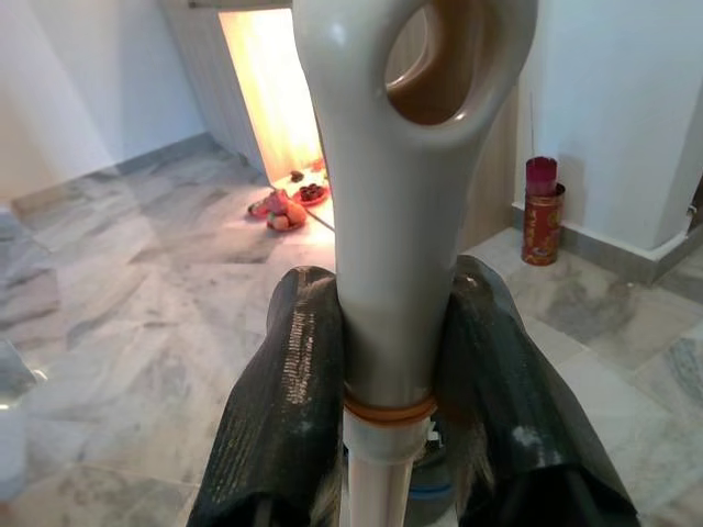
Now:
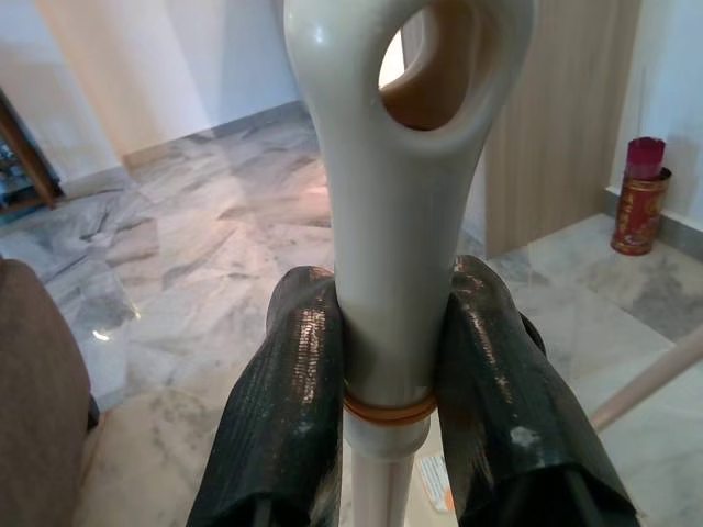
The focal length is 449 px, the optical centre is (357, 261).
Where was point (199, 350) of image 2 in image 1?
[114, 415]
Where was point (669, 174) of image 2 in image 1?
[563, 189]
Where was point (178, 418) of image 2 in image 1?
[93, 500]
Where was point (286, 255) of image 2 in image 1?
[206, 297]
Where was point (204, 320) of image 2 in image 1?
[119, 379]
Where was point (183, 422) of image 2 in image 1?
[100, 503]
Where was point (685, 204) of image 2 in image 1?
[580, 215]
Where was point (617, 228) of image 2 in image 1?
[526, 242]
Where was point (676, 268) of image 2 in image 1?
[579, 274]
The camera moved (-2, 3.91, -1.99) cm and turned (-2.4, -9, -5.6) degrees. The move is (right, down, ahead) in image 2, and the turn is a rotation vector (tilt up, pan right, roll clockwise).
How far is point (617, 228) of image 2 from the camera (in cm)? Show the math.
Match in image 1: (526, 242)
Lens distortion: small
Without the rotation = (526, 242) rotated by (2.4, 9, 5.6) degrees = (615, 242)
Parallax in y = 242 − 228 = 14 px
Pixels from centre = 242 − 261 = -19 px
Depth = (focal length × move down − pixels from centre × move ahead) ÷ parallax = (449 × 3.91 − (-19) × (-1.99)) ÷ 14 = (1755.59 − 37.81) ÷ 14 = 1717.78 ÷ 14 = 122.7 cm
